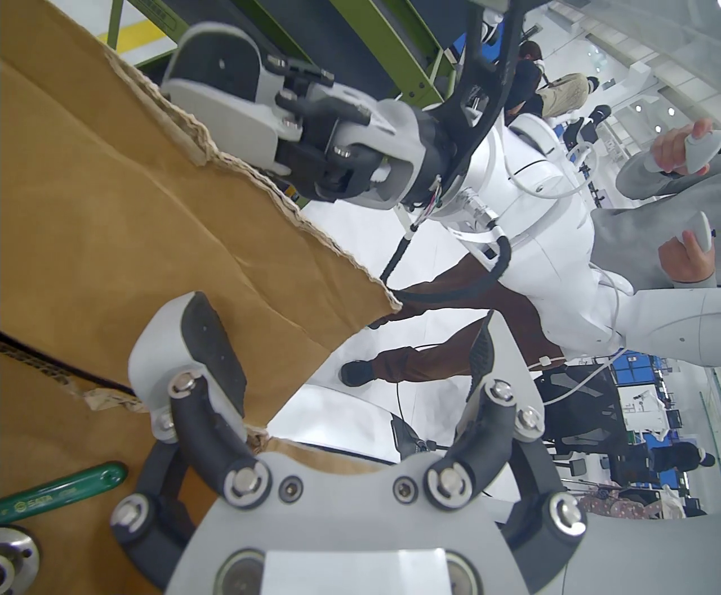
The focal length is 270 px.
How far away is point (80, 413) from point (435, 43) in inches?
40.01

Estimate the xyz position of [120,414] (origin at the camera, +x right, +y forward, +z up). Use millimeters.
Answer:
(-209, 231, -103)

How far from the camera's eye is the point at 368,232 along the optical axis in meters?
1.590

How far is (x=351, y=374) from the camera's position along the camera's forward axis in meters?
1.153

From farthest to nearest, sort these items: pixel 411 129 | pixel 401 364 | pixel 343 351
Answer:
pixel 343 351, pixel 401 364, pixel 411 129

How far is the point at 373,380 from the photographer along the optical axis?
46.85 inches

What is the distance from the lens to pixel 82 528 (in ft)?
0.623

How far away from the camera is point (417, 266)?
5.823 ft

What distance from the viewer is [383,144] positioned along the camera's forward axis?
130 millimetres

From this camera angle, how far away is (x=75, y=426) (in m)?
0.210

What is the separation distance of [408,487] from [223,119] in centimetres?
14.4

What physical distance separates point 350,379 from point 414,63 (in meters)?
1.044

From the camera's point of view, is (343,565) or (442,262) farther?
(442,262)

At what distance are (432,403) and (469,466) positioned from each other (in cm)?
160.3

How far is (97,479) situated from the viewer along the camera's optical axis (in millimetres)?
201

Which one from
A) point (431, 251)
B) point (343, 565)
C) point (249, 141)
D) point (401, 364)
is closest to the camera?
point (343, 565)

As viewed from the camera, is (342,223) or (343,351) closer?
(343,351)

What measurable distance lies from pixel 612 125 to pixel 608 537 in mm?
5267

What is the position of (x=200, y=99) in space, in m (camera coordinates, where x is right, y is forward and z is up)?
(-0.061, 0.103, 0.081)

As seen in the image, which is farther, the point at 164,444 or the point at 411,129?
the point at 411,129

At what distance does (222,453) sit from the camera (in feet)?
0.211

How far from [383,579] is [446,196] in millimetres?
197

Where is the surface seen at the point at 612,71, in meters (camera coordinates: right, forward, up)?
(3.607, 3.231, 3.151)
